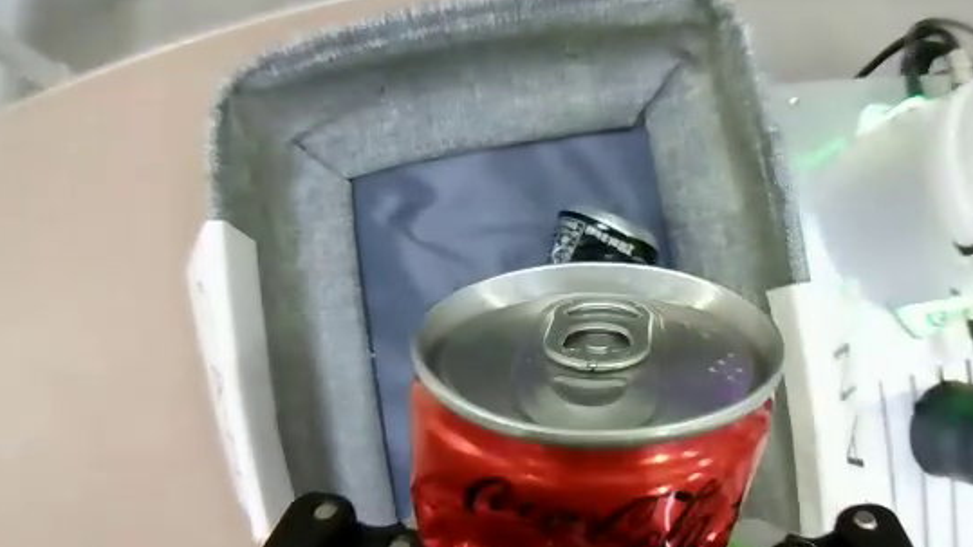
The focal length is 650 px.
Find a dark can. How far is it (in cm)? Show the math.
Position in the image: (589, 235)
Edge pixels: (555, 235), (654, 237)
Apparent span = √((654 - 555)² + (237 - 235)²) = 99 px
Actual span ≈ 5.1 cm
Distance from the camera = focal length · actual span / apparent span = 650 · 5.1 / 99 = 33.5 cm
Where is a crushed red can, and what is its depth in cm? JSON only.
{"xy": [594, 398], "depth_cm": 9.6}
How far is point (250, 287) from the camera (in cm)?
26.7
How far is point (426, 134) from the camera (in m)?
0.33
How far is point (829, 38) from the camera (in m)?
1.17
